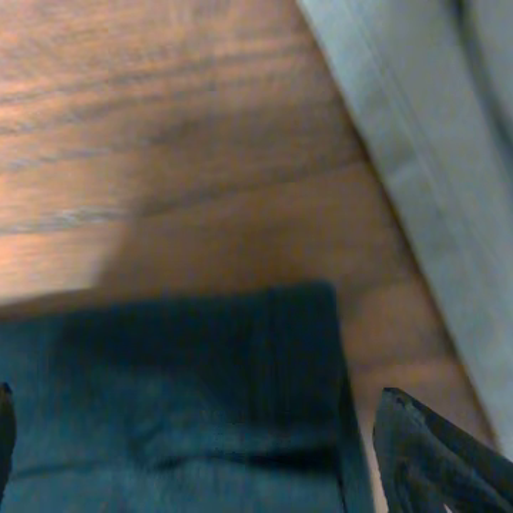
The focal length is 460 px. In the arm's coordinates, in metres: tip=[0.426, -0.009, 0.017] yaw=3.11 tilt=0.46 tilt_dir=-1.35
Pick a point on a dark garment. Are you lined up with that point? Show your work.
Dark garment: pixel (185, 413)
Spot straight below the gripper: (205, 395)
Offset right in the image ≈ -0.005 m
Offset up in the image ≈ -0.005 m
Image right, in the arm's axes = (cos(yaw), sin(yaw)) = (cos(3.11), sin(3.11)) = (-1.000, 0.032)
Image up, in the arm's axes = (-sin(yaw), cos(yaw)) = (-0.032, -1.000)
Move = offset right × image right + offset up × image up = -0.005 × (-1.000, 0.032) + (-0.005) × (-0.032, -1.000) = (0.005, 0.005) m
Goal = tip + move = (0.426, -0.009) + (0.005, 0.005) = (0.431, -0.004) m
Length of the move = √(0.005² + 0.005²) = 0.007 m
Lined up (within 0.02 m)? 0.007 < 0.02, so yes
